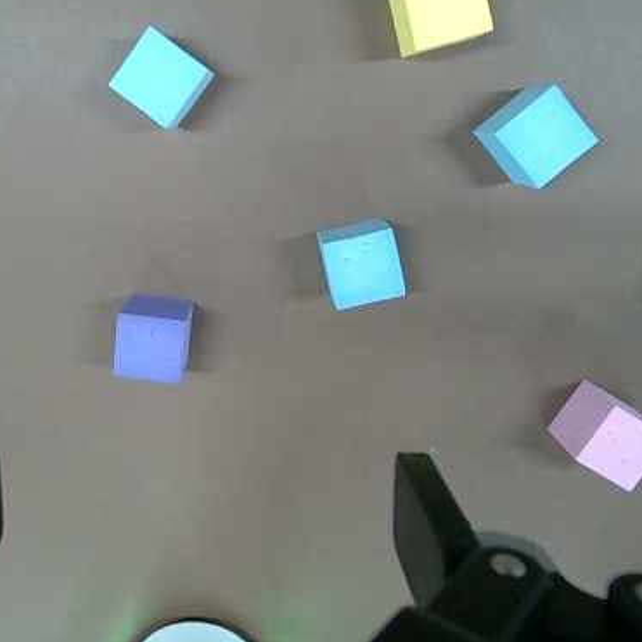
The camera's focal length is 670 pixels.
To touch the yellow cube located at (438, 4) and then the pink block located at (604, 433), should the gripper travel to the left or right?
right
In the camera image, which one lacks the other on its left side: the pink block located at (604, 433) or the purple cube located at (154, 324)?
the purple cube
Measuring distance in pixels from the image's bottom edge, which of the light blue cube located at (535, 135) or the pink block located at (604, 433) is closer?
the pink block
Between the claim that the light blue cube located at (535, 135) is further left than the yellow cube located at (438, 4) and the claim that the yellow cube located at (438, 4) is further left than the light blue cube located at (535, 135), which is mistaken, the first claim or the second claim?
the first claim
